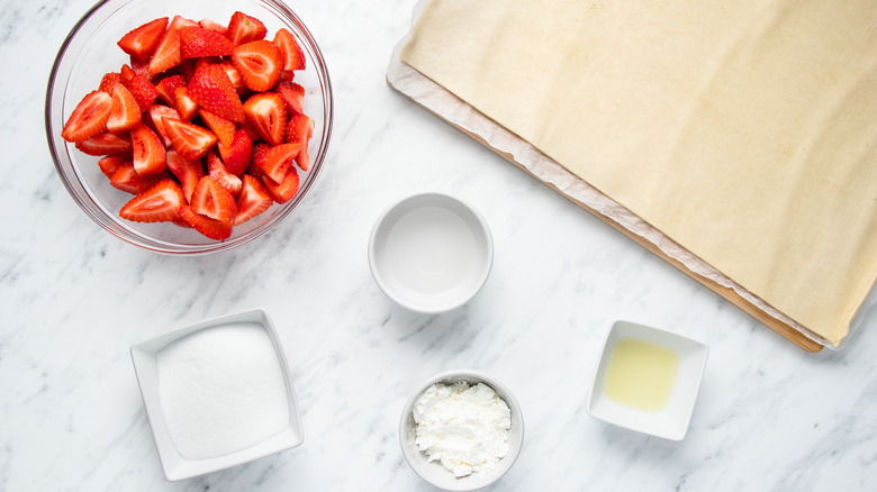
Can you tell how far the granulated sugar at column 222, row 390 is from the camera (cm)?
45.8
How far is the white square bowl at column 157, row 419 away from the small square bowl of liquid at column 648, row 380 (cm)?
29.7
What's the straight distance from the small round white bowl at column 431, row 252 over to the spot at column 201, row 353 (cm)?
15.0
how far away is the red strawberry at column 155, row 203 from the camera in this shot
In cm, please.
43.3
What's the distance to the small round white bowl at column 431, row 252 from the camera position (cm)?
48.1
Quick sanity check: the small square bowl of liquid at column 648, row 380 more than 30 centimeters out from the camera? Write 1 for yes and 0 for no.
1
